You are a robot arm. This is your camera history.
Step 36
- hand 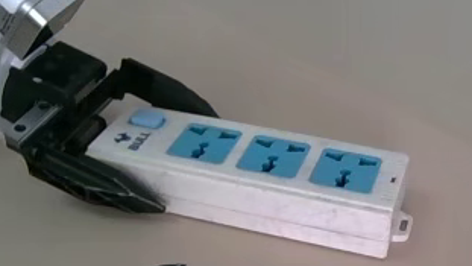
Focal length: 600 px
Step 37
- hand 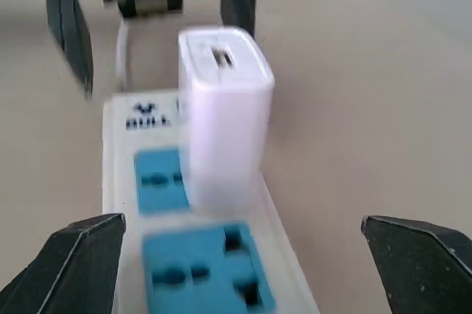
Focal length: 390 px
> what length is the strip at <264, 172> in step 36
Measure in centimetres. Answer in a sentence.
The object referred to as the strip at <264, 172> in step 36 is roughly 17.3 cm long.
